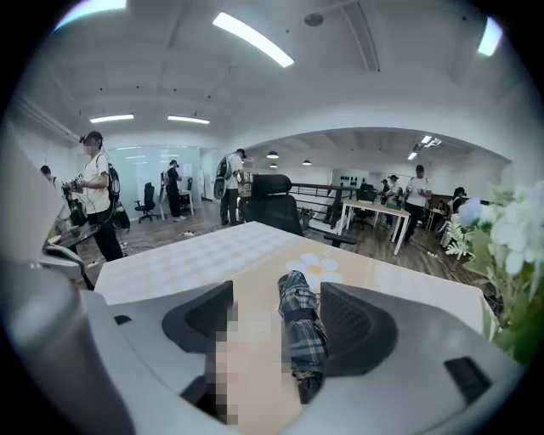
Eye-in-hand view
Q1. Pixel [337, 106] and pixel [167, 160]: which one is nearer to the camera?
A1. Pixel [337, 106], it seems.

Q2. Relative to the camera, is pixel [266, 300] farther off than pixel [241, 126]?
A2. no

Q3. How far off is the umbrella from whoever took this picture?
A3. Roughly 15.8 centimetres from the viewpoint.

